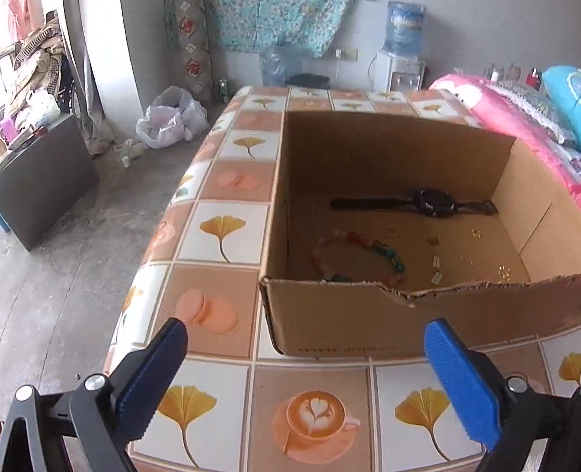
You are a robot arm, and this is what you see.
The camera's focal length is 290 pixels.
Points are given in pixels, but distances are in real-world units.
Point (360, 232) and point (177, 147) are 54.8 in apart.
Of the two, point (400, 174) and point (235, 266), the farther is point (400, 174).
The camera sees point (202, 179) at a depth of 15.7 in.
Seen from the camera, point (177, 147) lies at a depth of 56.6 in.
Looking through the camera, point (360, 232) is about 12.6 in away.
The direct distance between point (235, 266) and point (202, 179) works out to 6.6 in.
